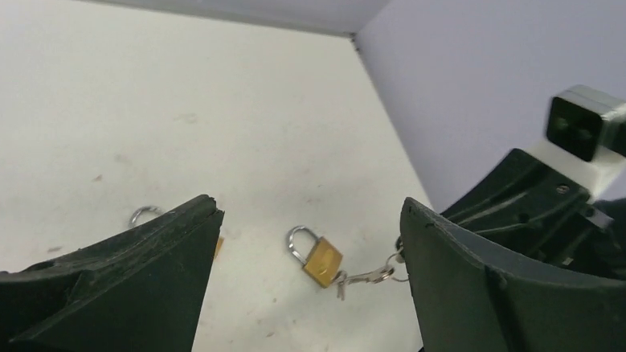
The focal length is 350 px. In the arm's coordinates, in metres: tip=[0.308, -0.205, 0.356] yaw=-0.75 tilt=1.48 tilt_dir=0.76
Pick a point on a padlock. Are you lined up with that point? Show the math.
Padlock: at (321, 264)
Going straight down, the gripper lands at: (128, 311)
Error right in the picture ≈ 0.255 m
Error up in the picture ≈ 0.099 m
Picture right, in the arm's axes = (cos(yaw), sin(yaw)) = (cos(-0.75), sin(-0.75)) = (0.732, -0.682)
Picture up, in the arm's axes = (-sin(yaw), cos(yaw)) = (0.682, 0.732)
Move = error right × picture right + error up × picture up = 0.255 × (0.732, -0.682) + 0.099 × (0.682, 0.732) = (0.254, -0.101) m
Goal = tip + move = (0.308, -0.205) + (0.254, -0.101) = (0.562, -0.306) m
Length of the move = √(0.254² + (-0.101)²) = 0.273 m
Lined up (within 0.02 m)? 0.273 ≥ 0.02, so no
